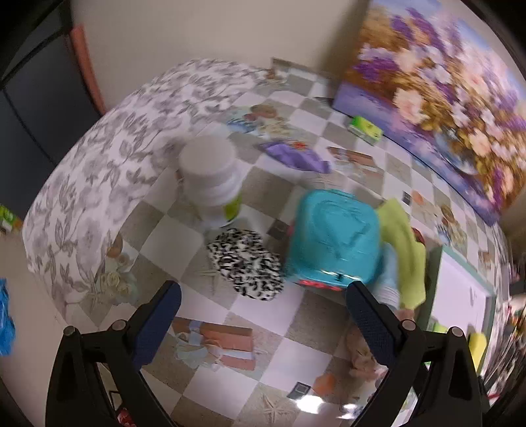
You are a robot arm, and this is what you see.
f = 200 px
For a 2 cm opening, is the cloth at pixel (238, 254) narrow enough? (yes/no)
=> no
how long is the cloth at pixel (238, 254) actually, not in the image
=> about 9.1 cm
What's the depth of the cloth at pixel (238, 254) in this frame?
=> about 19.7 cm
